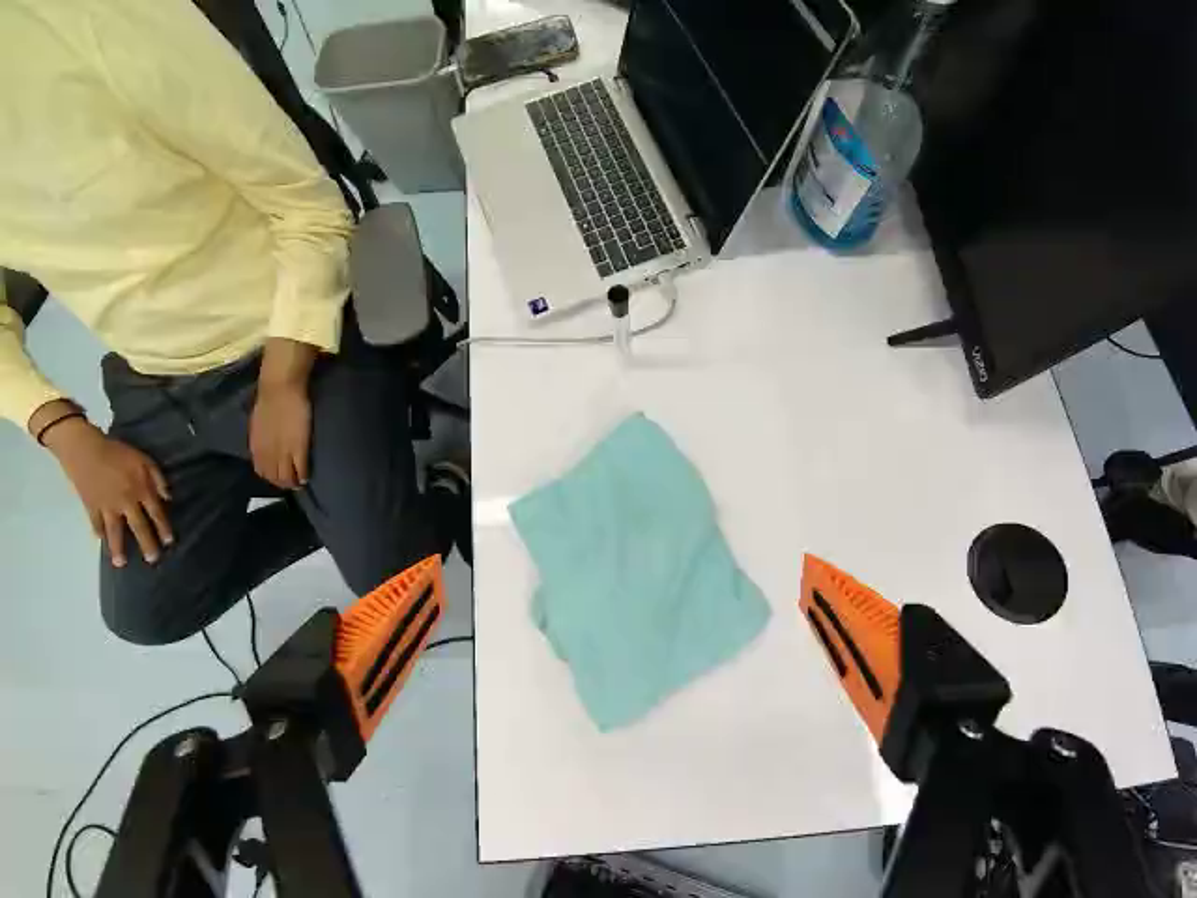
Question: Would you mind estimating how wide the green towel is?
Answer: 19 centimeters

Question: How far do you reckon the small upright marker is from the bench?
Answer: 42 centimeters

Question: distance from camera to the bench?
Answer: 38 centimeters

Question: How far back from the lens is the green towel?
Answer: 41 centimeters

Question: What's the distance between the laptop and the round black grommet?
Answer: 60 centimeters

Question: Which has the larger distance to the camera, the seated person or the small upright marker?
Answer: The seated person

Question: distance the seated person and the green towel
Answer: 68 centimeters

